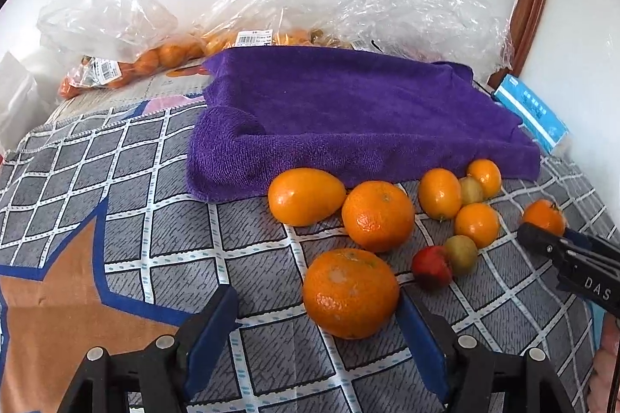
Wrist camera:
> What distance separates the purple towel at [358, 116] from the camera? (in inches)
9.2 inches
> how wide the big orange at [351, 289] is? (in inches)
1.5 inches
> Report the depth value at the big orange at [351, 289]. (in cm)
9.7 centimeters
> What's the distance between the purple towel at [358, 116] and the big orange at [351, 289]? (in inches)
7.4 inches
